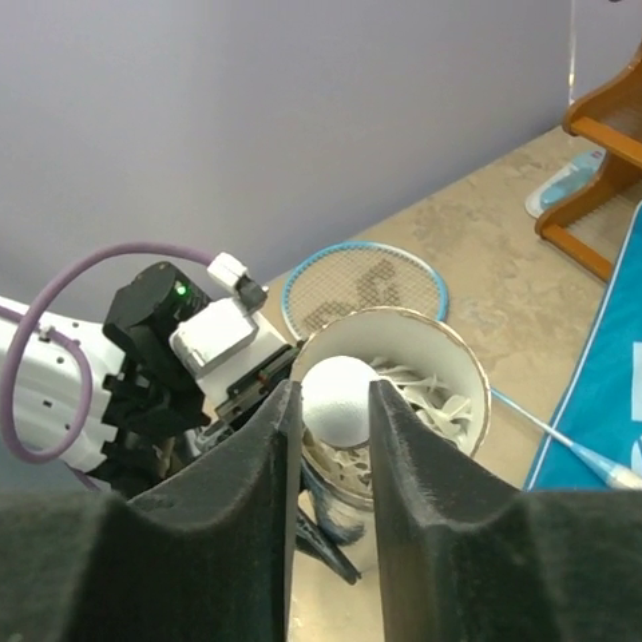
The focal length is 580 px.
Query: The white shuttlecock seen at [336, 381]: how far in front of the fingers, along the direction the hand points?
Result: Around 13 millimeters forward.
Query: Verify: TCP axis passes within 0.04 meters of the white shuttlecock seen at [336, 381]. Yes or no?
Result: yes
